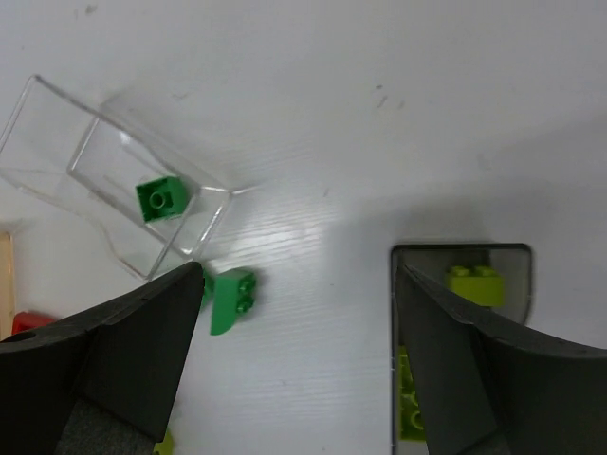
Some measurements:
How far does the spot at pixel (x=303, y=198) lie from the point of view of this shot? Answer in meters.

0.298 m

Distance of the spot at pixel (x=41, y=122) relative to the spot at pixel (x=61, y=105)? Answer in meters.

0.027 m

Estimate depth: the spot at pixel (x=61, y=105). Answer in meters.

0.339 m

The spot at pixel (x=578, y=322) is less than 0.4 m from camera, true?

Yes

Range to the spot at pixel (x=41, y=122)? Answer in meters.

0.344 m

